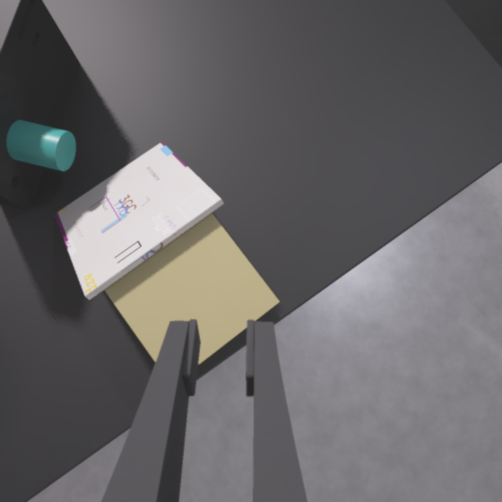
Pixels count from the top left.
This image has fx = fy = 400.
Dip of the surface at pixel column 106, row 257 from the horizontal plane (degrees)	37
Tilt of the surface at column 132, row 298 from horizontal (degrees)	0
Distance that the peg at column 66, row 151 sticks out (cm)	3.9
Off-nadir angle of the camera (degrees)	10
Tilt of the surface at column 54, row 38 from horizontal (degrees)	90
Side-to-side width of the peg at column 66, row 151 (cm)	3.2
